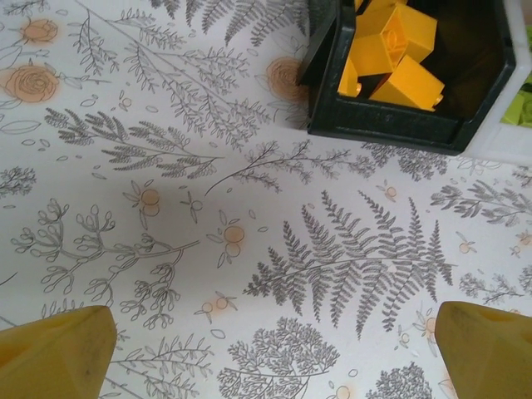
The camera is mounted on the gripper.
**Question:** Estimate how far the black bin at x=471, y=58 sits to the left or right of the gripper tips. [cm] Number only. Use signs: + is right.
**Answer:** +14.0

**Question:** Fingertips: closer than 10 centimeters to the white container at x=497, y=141?
**Answer:** No.

**Question:** Advance the TCP 7 centimeters along its approach direction: would it remain short of the black bin?
**Answer:** Yes.

**Question:** in gripper frame, up/down to the black bin in cm? Number only. Count up as positive.
**Answer:** +6.3

